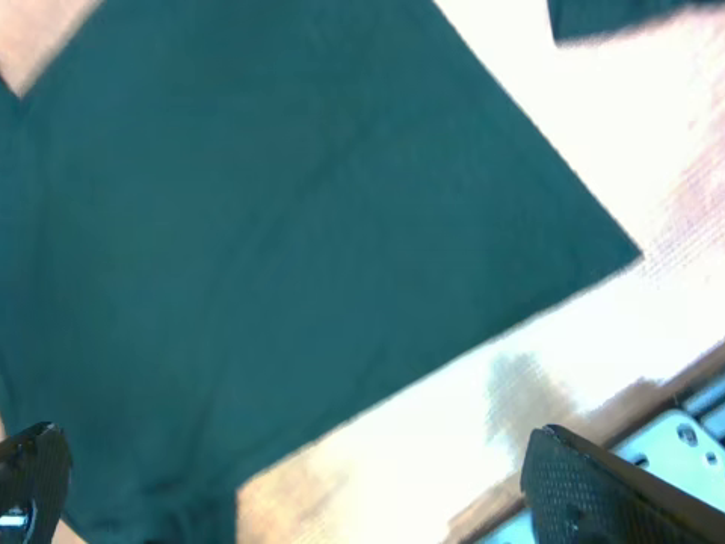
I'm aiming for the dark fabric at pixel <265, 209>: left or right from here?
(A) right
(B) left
(B)
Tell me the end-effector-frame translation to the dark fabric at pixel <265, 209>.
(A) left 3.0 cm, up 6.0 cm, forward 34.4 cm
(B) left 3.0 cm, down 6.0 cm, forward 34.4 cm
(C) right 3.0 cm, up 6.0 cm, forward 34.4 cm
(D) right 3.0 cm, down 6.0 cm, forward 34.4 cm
(B)
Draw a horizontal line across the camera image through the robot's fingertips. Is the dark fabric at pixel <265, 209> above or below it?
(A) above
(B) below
(A)
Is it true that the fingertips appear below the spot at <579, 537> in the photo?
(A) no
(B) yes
(A)
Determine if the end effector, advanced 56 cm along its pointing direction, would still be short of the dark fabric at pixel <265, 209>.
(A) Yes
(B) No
(B)
